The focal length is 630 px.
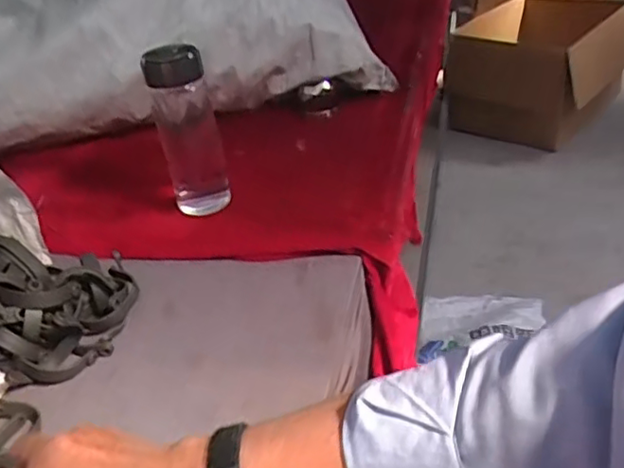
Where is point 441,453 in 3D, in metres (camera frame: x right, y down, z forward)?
(0.068, 0.116, 0.329)

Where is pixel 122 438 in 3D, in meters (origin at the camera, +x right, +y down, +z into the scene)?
(-0.123, 0.133, 0.410)

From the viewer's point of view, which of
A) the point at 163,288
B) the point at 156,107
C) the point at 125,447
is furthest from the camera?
the point at 156,107

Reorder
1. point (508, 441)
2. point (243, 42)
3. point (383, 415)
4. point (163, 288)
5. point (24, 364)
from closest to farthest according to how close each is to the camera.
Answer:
1. point (508, 441)
2. point (383, 415)
3. point (24, 364)
4. point (163, 288)
5. point (243, 42)

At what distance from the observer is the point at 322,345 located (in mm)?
619

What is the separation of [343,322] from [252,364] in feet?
0.36

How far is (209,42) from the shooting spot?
0.99m

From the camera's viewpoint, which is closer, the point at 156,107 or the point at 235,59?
the point at 156,107

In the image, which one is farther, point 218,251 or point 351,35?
point 351,35

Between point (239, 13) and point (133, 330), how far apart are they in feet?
1.86

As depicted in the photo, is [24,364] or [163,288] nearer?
[24,364]

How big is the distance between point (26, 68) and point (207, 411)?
64.0 centimetres

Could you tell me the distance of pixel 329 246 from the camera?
2.374 feet

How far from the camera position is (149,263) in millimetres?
737

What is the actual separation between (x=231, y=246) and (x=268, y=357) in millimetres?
188

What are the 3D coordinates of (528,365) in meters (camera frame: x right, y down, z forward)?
(0.110, 0.066, 0.315)

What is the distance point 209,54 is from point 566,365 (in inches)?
33.01

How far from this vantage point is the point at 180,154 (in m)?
0.85

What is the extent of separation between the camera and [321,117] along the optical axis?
3.499 feet

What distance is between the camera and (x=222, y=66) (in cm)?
101.7

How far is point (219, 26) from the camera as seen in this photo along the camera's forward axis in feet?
3.22

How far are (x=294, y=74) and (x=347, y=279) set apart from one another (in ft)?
1.68

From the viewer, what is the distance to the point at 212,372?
1.947 ft
